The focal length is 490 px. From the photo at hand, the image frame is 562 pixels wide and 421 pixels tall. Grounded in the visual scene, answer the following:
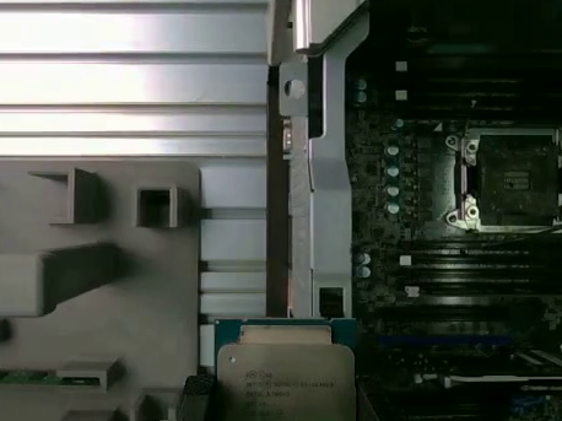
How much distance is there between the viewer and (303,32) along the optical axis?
0.694 feet

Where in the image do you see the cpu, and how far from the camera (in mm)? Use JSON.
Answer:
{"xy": [285, 410], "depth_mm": 150}

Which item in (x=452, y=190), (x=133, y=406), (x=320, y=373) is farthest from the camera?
(x=452, y=190)

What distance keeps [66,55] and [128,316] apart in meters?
0.206

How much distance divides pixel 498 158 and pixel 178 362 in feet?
0.909

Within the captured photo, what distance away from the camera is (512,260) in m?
0.357

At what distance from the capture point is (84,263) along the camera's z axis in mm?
289

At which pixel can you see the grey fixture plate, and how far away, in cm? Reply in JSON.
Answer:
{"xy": [50, 286], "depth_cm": 23.0}

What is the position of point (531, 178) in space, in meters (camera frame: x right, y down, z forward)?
(0.180, -0.023, 0.358)

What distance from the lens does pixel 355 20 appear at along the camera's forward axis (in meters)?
0.218

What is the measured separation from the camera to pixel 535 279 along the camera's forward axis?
1.172 ft

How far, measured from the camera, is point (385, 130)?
355mm

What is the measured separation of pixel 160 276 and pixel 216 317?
53mm

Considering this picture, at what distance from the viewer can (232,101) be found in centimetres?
37.2

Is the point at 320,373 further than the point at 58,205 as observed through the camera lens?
No

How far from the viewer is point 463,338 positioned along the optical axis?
351 millimetres

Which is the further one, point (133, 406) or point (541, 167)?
point (541, 167)

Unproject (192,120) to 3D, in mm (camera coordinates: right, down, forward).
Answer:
(-69, -69, 371)

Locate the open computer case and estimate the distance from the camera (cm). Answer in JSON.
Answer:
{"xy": [313, 88], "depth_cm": 21.9}

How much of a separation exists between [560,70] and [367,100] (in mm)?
142
